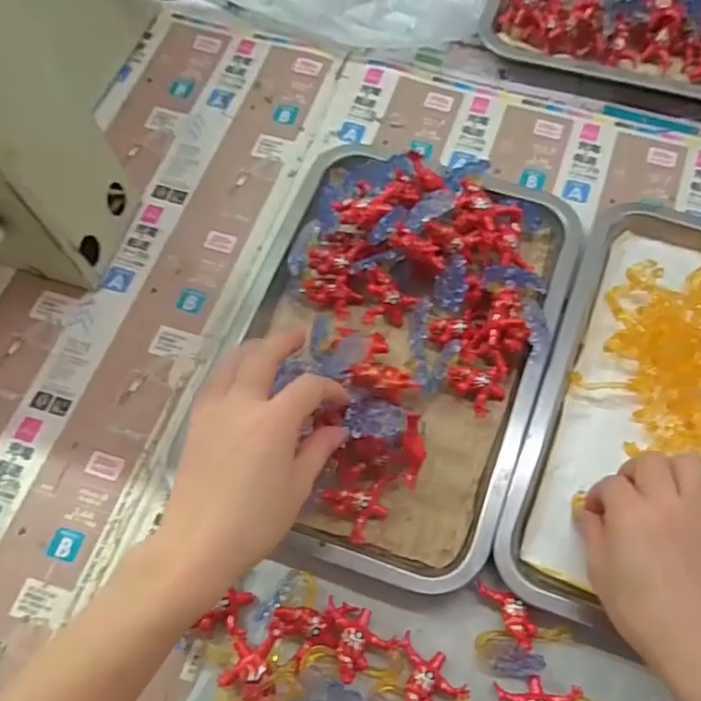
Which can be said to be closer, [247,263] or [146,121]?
[247,263]

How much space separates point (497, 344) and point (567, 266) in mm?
88

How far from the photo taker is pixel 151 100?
1.829 ft

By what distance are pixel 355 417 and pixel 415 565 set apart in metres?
0.099

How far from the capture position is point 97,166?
1.495 ft

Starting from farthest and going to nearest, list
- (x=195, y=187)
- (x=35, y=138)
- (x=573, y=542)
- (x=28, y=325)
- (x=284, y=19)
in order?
(x=284, y=19), (x=195, y=187), (x=28, y=325), (x=35, y=138), (x=573, y=542)

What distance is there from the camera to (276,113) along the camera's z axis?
542 mm

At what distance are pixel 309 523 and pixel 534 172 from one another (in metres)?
0.336

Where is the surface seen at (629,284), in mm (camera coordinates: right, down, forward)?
(205, -45, 414)

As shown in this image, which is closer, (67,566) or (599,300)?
(67,566)

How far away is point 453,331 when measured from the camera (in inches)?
15.91

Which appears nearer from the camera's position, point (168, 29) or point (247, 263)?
point (247, 263)

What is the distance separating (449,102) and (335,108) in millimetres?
98

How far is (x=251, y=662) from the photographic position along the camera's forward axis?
0.306 m

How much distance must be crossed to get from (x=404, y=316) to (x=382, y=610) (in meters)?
0.207

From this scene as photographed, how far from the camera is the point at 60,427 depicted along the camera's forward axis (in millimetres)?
413

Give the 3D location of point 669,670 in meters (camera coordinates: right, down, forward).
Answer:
(0.155, 0.155, 0.241)

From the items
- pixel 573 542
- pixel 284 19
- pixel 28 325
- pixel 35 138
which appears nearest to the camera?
pixel 573 542

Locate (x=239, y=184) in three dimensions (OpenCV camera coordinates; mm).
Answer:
(-85, -127, 504)

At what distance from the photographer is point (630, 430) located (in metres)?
0.369

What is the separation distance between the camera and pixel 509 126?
512 millimetres

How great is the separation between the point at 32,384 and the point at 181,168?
0.688 feet

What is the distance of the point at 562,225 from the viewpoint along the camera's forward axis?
444 mm
